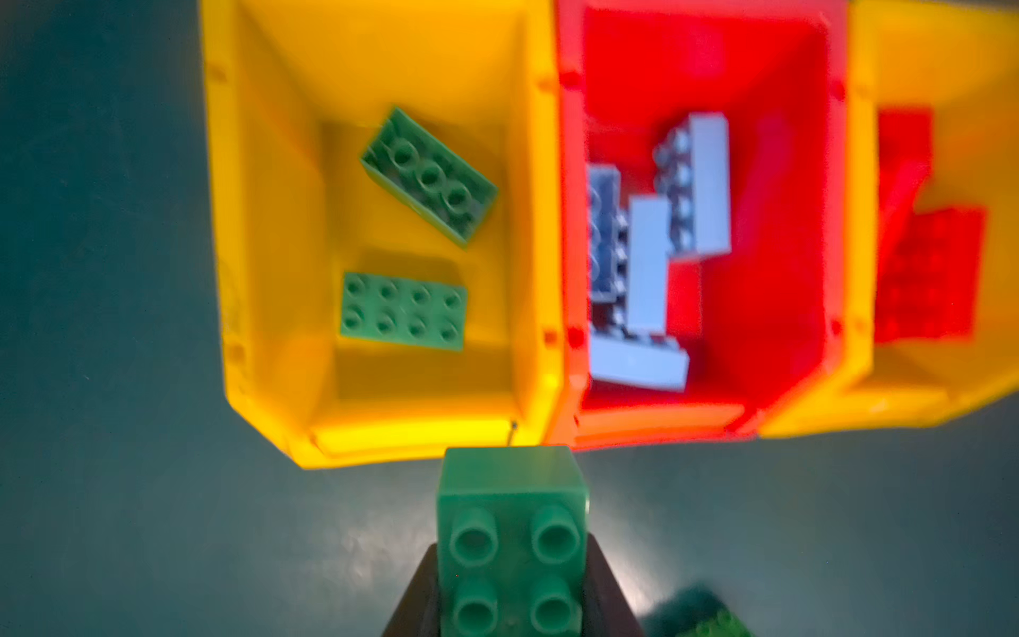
- Should the camera swing left or right to carry the yellow bin located at (x=313, y=67) away from the centre of the view? Return JSON.
- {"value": "right"}
- Lowering the maximum range of a depth filter until one of the green lego located at (x=511, y=492) or the green brick located at (x=426, y=175) is dropped, which goes first? Return JSON.
- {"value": "the green brick"}
